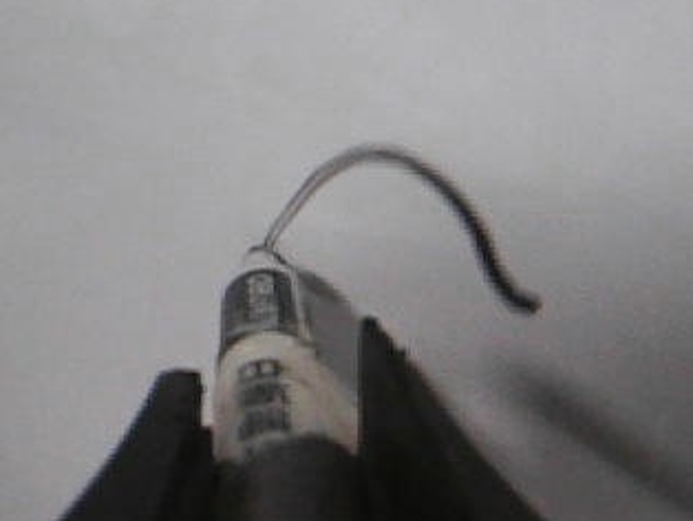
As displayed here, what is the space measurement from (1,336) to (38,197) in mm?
67

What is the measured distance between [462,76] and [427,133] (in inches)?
0.50

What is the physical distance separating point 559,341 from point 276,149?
6.2 cm

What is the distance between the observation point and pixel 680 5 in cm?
13.1

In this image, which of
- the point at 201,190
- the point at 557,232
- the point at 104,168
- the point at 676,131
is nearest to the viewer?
the point at 676,131

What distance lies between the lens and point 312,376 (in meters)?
0.112

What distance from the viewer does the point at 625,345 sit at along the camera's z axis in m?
0.160

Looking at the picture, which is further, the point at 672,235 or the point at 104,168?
the point at 104,168

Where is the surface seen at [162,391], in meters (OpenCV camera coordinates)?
(-0.018, 0.013, 0.107)

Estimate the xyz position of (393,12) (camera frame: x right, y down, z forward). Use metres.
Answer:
(0.007, -0.038, 0.164)

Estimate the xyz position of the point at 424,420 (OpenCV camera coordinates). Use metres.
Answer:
(0.007, 0.014, 0.097)

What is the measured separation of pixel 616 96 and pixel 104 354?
0.171 meters

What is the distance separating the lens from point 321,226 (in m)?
0.197

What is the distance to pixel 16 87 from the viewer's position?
0.253m

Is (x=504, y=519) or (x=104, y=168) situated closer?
(x=504, y=519)

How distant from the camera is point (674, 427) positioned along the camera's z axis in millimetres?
160

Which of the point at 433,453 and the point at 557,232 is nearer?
the point at 433,453

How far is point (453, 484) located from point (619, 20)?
74mm

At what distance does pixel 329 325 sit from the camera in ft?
0.676

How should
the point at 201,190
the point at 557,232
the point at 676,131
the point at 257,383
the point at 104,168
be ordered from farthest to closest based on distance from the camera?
the point at 104,168, the point at 201,190, the point at 557,232, the point at 676,131, the point at 257,383

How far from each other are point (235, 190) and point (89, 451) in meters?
0.127

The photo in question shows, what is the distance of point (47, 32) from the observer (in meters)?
0.234

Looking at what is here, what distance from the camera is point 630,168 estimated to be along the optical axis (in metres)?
0.146
